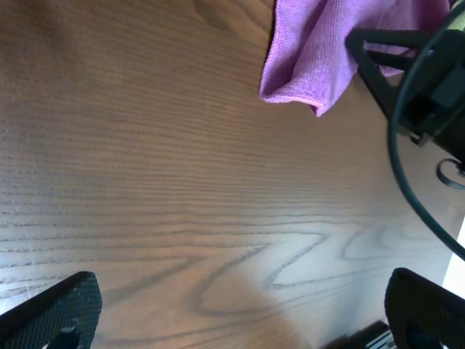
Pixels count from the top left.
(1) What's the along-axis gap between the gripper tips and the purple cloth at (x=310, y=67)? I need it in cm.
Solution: 20.7 cm
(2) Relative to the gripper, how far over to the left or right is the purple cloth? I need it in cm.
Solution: right 6.2 cm
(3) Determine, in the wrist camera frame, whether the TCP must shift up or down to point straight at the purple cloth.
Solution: up
